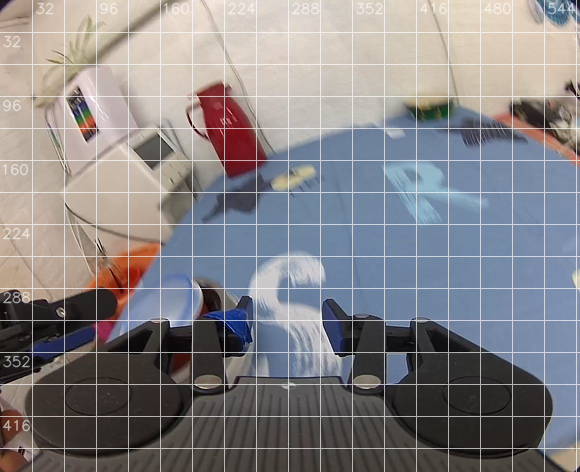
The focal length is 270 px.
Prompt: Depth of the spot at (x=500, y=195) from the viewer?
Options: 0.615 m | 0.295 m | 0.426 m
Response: 0.295 m

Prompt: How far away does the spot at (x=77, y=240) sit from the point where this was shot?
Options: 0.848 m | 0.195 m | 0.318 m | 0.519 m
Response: 0.848 m

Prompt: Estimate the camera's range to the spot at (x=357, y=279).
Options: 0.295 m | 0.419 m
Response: 0.295 m

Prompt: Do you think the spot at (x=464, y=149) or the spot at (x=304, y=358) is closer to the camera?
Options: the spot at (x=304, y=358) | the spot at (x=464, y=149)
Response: the spot at (x=304, y=358)

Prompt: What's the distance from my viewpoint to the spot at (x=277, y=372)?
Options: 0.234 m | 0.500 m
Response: 0.234 m

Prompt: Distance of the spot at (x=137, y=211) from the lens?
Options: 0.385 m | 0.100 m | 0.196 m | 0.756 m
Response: 0.756 m

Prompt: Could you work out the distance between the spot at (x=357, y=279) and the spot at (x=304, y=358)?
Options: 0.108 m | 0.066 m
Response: 0.108 m

